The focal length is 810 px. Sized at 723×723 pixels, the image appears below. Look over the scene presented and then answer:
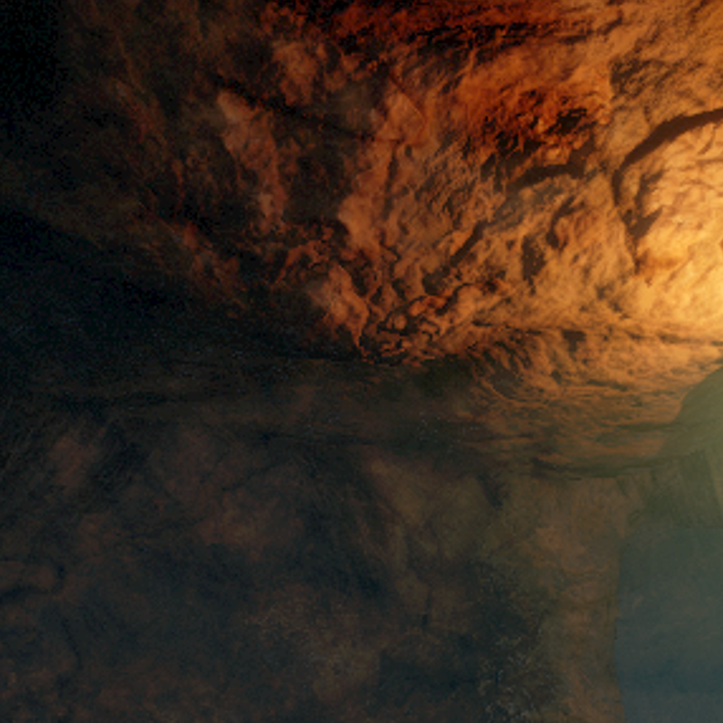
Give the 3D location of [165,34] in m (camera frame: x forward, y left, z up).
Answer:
(3.97, 0.88, 1.51)

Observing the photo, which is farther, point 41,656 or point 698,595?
point 698,595

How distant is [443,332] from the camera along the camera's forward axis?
211 inches

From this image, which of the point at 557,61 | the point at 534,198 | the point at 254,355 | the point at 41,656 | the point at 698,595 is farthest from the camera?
the point at 698,595

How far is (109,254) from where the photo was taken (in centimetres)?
503

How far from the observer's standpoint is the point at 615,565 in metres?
9.37

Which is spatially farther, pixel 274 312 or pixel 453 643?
pixel 453 643

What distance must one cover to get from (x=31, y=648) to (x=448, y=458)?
4721 millimetres

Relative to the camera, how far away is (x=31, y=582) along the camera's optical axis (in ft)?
26.7

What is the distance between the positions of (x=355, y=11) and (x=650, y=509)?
7780 millimetres

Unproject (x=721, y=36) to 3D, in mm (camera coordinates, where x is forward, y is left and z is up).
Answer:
(3879, -1785, 1592)

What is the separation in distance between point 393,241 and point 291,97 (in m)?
1.02

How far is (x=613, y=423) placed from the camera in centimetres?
754

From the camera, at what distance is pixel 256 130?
4.31m

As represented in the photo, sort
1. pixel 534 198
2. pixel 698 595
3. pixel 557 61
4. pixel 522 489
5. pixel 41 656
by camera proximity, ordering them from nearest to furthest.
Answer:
pixel 557 61 → pixel 534 198 → pixel 41 656 → pixel 522 489 → pixel 698 595

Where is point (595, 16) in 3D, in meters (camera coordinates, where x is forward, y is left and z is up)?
(3.75, -1.11, 1.60)

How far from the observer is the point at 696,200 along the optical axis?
15.3 feet

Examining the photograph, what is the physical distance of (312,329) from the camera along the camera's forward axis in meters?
5.35

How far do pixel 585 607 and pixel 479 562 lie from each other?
1.37 meters

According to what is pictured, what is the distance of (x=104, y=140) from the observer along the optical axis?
445cm

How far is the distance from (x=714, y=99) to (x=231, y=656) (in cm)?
749

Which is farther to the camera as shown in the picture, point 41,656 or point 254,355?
point 41,656

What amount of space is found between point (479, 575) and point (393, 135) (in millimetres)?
6631
